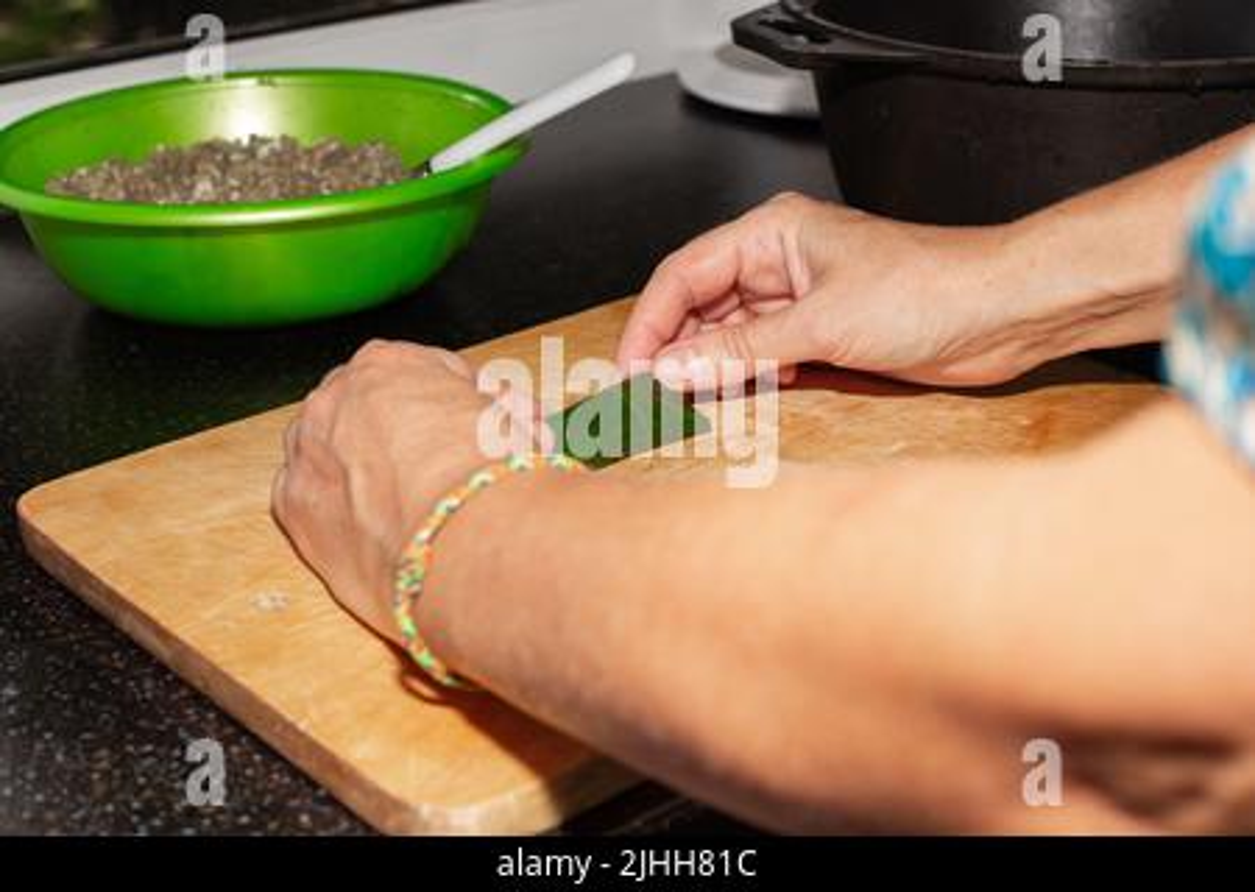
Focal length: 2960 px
- Who is nearer to the camera, the wooden cutting board or the white plastic spoon?
- the wooden cutting board
